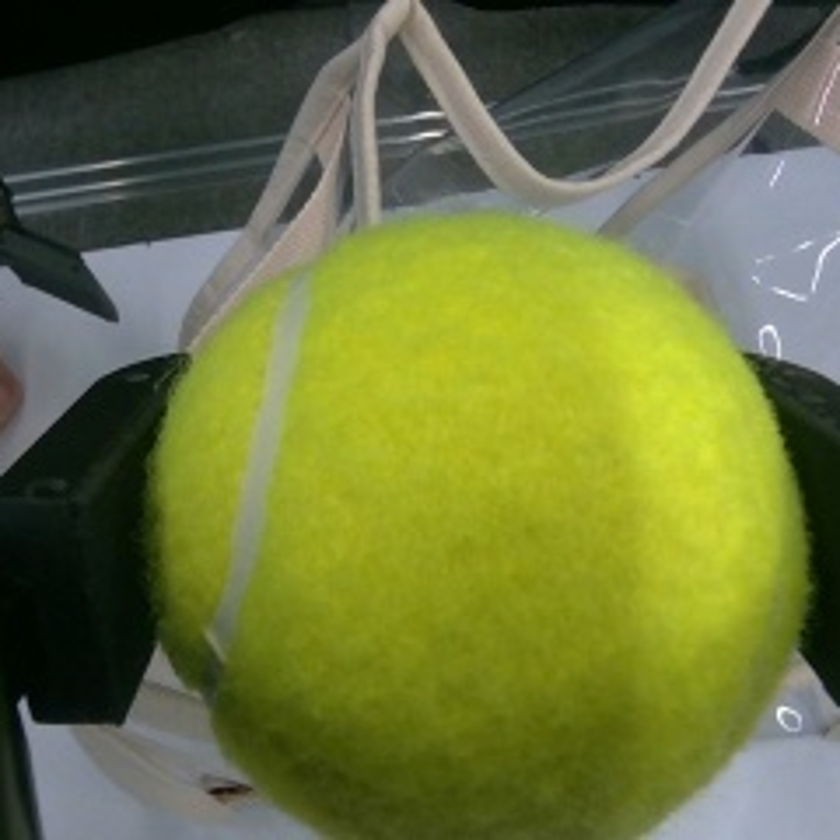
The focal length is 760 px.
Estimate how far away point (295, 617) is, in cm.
6.7
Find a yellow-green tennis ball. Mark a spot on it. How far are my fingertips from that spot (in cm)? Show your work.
Where the fingertips would meet: pixel (457, 463), depth: about 11.2 cm
Yellow-green tennis ball: pixel (481, 526), depth: about 6.4 cm
Forward = object depth - fingertip depth = 6.4 - 11.2 = -4.8 cm
Right of the fingertips: about -0.2 cm
Down from the fingertips: about 0.2 cm
Distance = sqrt(forward^2 + right^2 + down^2) = sqrt((-4.8)^2 + (-0.2)^2 + 0.2^2) = 4.8 cm
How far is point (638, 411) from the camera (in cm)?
6.8
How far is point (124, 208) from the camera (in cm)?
118.4
